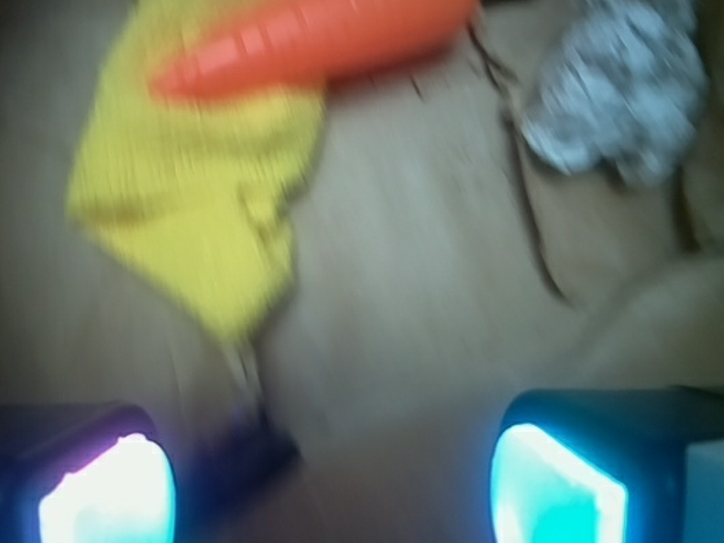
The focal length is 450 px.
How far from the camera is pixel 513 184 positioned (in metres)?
0.151

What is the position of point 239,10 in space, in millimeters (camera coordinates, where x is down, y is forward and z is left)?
(-65, 108, 30)

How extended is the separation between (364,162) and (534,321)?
0.073 metres

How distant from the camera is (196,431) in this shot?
0.121 meters

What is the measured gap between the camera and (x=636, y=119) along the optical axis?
12.4 cm

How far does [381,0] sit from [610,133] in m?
0.072

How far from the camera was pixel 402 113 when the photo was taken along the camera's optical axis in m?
0.146

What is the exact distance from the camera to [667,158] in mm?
133

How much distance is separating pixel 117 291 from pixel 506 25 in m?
0.147

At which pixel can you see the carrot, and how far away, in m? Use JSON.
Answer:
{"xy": [325, 19], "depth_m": 0.110}

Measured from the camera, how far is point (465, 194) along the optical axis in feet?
0.485

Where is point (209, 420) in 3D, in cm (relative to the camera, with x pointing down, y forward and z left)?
(4.1, 12.2, 4.2)

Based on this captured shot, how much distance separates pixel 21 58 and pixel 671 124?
189mm

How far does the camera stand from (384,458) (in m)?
0.137

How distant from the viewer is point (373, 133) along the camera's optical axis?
0.144 m

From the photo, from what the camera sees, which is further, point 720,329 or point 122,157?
point 720,329

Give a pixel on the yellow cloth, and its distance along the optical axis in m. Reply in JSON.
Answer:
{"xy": [195, 173], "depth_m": 0.108}
